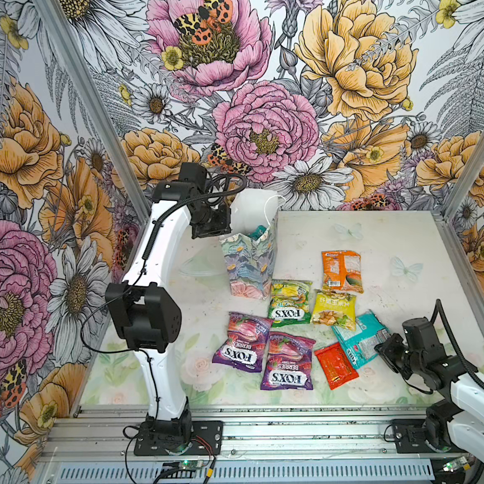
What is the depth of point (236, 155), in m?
1.078
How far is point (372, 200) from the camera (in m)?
1.249
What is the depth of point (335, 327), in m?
0.915
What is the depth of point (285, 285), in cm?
99.0
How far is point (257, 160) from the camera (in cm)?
109.1
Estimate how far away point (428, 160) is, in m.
1.103
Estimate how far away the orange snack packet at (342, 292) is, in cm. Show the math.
Actual size ≈ 12.2 cm
Opposite edges: (323, 290), (362, 293)
Size in pixels = sqrt((362 - 323)^2 + (293 - 290)^2) = 39 px
Focal length ≈ 320 px
Depth = focal length * actual size / size in pixels = 320 * 12.2 / 39 = 100.1 cm
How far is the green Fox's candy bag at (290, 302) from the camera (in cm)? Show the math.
Actual size ≈ 12.6 cm
Opposite edges: (269, 301), (310, 304)
Size in pixels = sqrt((310 - 269)^2 + (304 - 301)^2) = 41 px
Depth = focal length * actual size / size in pixels = 320 * 12.6 / 41 = 98.3 cm
